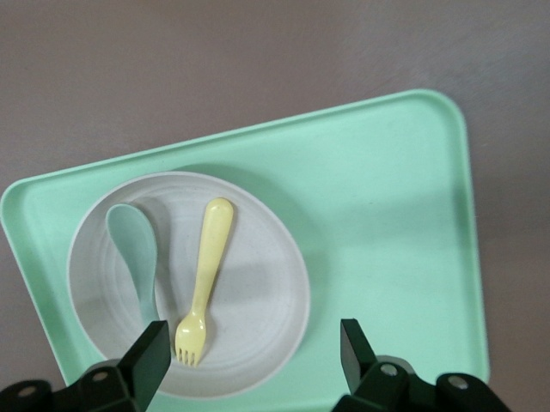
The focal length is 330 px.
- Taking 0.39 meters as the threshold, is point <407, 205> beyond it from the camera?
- No.
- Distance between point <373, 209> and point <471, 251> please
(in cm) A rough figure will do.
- I'd say 8 centimeters.
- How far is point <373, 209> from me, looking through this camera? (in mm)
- It's roughly 262 millimeters from the lens.
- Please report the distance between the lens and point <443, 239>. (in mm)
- Roughly 262 millimeters from the viewpoint.
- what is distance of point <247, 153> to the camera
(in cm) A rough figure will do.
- About 26 centimeters from the camera.
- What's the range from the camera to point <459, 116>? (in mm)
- Its depth is about 237 millimeters.
